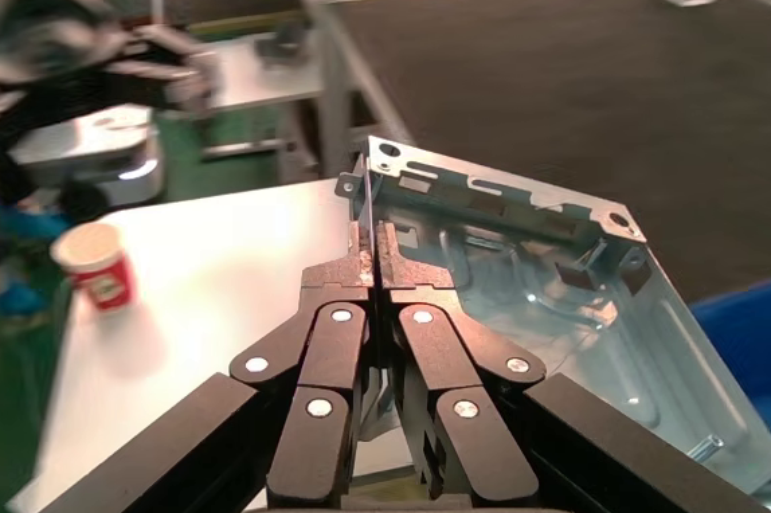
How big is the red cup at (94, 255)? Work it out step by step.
Real span ≈ 11.1 cm
Edge pixels: (72, 228), (130, 299)
Apparent span = √((130 - 72)² + (299 - 228)²) = 92 px
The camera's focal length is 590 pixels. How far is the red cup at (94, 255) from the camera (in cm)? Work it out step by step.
Depth = focal length × real span / apparent span = 590 × 11.1 / 92 = 71.2 cm
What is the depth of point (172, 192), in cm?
224.0
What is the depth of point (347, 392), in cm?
9.4
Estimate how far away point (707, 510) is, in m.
0.07
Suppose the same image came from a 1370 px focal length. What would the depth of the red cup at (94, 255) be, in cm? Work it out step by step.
Depth = focal length × real span / apparent span = 1370 × 11.1 / 92 = 165.3 cm
